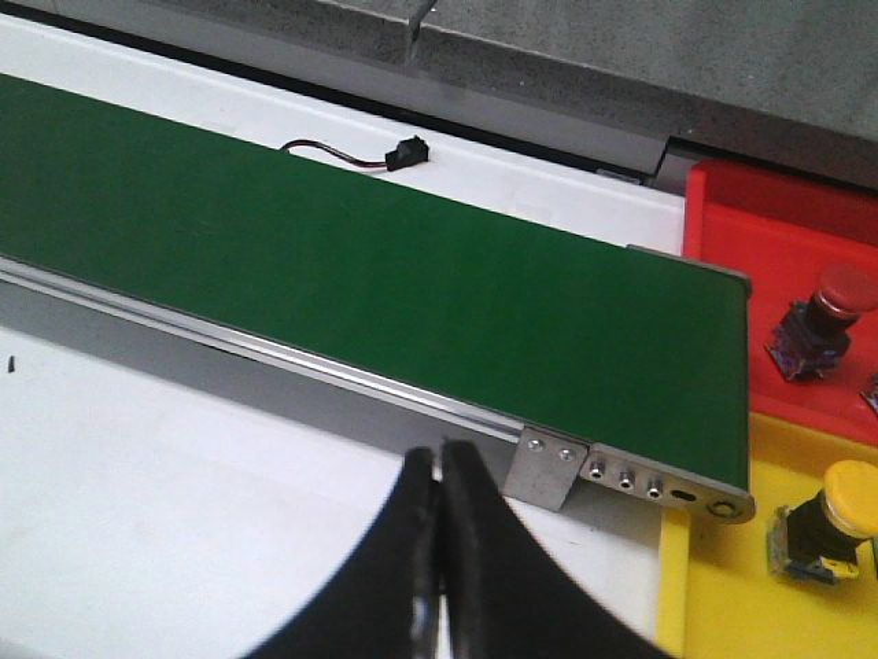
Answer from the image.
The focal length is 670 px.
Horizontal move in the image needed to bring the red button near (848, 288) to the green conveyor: left.
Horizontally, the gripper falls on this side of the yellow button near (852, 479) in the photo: left
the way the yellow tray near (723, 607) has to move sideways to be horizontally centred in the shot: left.
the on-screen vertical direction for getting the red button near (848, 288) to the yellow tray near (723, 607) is down
